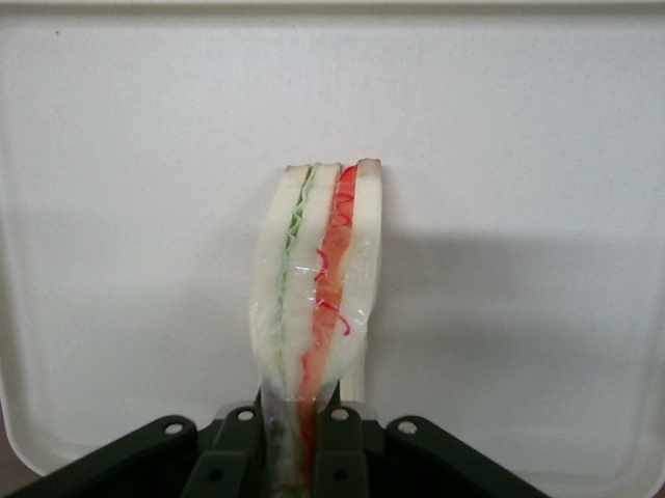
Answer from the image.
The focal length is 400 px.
Q: Point (x=398, y=89) closer than point (x=115, y=432)?
A: Yes.
Q: Need depth of point (x=521, y=87) from the camera. Give it in millimetres. Just the number.
A: 193
Q: Tell me the distance from the viewpoint to the sandwich. Give it in millimetres. Just the number.
A: 137
